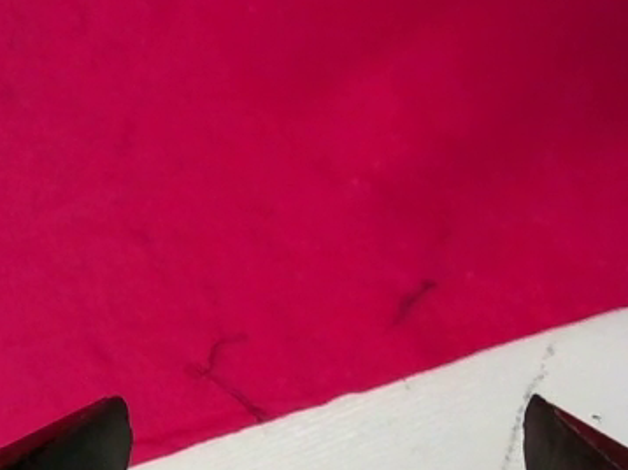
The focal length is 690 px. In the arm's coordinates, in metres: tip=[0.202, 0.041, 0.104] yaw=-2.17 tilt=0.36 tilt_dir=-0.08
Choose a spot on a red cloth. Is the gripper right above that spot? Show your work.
Red cloth: at (230, 172)
Where the gripper would land: (386, 234)
Offset right in the image ≈ -0.053 m
Offset up in the image ≈ 0.019 m
Image right, in the arm's axes = (cos(yaw), sin(yaw)) = (cos(-2.17), sin(-2.17)) = (-0.564, -0.826)
Image up, in the arm's axes = (-sin(yaw), cos(yaw)) = (0.826, -0.564)
Move = offset right × image right + offset up × image up = -0.053 × (-0.564, -0.826) + 0.019 × (0.826, -0.564) = (0.046, 0.033) m
New position = tip + move = (0.202, 0.041) + (0.046, 0.033) = (0.248, 0.074) m
Length of the move = √(0.046² + 0.033²) = 0.057 m
Lined up (within 0.02 m)? 0.057 ≥ 0.02, so no
